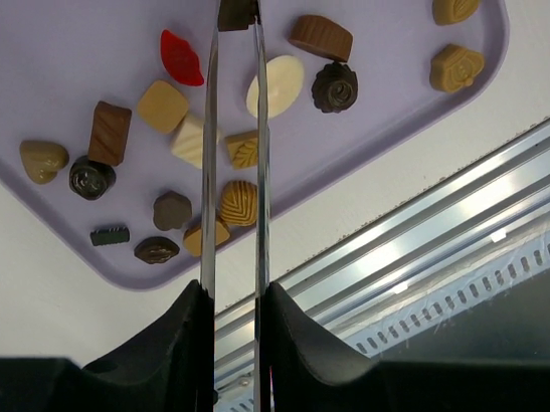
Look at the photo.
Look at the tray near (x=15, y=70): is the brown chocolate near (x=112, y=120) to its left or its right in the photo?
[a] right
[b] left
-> a
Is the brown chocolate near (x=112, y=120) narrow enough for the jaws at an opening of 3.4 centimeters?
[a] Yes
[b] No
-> a
